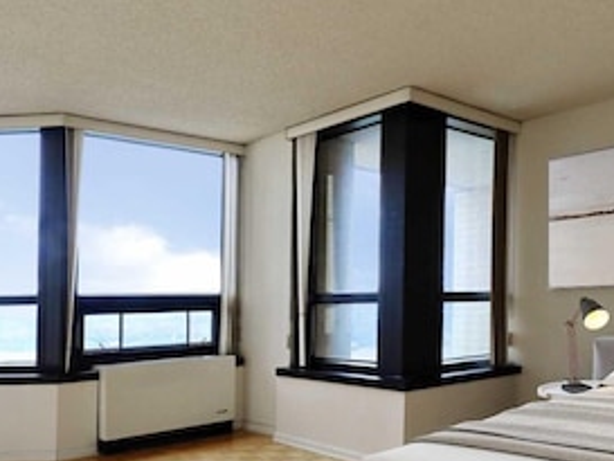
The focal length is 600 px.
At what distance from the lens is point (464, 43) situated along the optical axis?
132 inches

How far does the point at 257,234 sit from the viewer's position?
17.5ft

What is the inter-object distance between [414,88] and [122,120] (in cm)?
224

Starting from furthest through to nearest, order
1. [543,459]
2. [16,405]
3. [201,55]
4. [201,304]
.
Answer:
[201,304]
[16,405]
[201,55]
[543,459]

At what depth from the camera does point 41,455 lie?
13.7ft

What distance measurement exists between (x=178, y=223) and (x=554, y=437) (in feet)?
12.4

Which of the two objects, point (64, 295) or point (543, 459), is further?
point (64, 295)

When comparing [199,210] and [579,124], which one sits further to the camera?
[199,210]

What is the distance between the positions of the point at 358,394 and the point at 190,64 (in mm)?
2422

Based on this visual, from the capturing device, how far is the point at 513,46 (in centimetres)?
338

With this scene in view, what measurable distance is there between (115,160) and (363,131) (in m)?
1.98

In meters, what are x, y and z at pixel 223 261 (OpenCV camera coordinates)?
(-0.74, 0.30, 5.33)

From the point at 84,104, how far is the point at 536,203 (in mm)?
3387

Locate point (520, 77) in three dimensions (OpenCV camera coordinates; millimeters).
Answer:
(1337, -934, 3850)

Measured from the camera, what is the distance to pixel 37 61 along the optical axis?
11.7 feet

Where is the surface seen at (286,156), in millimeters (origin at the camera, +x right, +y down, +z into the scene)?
(-167, -594, 5108)

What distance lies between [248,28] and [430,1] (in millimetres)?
913

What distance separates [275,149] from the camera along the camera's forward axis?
5219 mm

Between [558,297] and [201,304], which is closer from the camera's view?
[558,297]

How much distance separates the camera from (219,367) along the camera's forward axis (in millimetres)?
5050

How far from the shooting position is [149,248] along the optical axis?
4995mm

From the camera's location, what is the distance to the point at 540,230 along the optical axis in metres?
4.51

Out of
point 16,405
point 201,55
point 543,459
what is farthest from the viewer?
point 16,405
